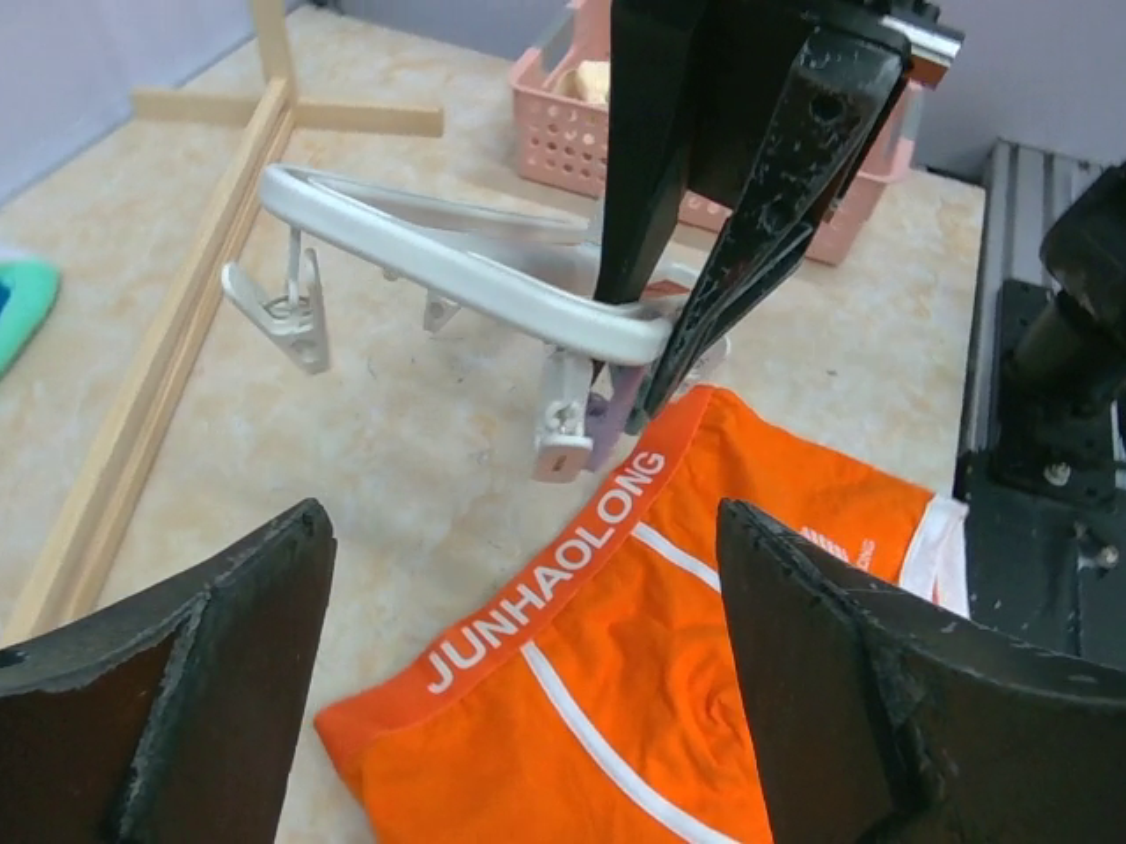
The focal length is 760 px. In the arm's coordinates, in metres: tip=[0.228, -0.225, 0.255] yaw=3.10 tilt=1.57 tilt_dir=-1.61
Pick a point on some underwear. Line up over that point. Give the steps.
Underwear: at (555, 730)
Going straight down, the gripper lands at: (530, 810)
Error right in the image ≈ 0.012 m
Error up in the image ≈ 0.036 m
Image right, in the arm's axes = (cos(yaw), sin(yaw)) = (cos(3.10), sin(3.10)) = (-0.999, 0.042)
Image up, in the arm's axes = (-sin(yaw), cos(yaw)) = (-0.042, -0.999)
Move = error right · image right + error up · image up = 0.012 · (-0.999, 0.042) + 0.036 · (-0.042, -0.999) = (-0.013, -0.035) m
New position = tip + move = (0.228, -0.225) + (-0.013, -0.035) = (0.215, -0.260) m
Length of the move = √((-0.013)² + (-0.035)²) = 0.037 m
Lined up to begin with (within 0.02 m)? 0.037 ≥ 0.02, so no
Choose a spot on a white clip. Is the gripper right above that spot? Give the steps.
White clip: at (289, 315)
Going straight down, the gripper lands at: (530, 810)
Error right in the image ≈ -0.077 m
Error up in the image ≈ 0.105 m
Image right, in the arm's axes = (cos(yaw), sin(yaw)) = (cos(3.10), sin(3.10)) = (-0.999, 0.042)
Image up, in the arm's axes = (-sin(yaw), cos(yaw)) = (-0.042, -0.999)
Move = error right · image right + error up · image up = -0.077 · (-0.999, 0.042) + 0.105 · (-0.042, -0.999) = (0.073, -0.108) m
New position = tip + move = (0.228, -0.225) + (0.073, -0.108) = (0.301, -0.333) m
Length of the move = √(0.073² + (-0.108)²) = 0.130 m
Lined up (within 0.02 m)? 0.130 ≥ 0.02, so no
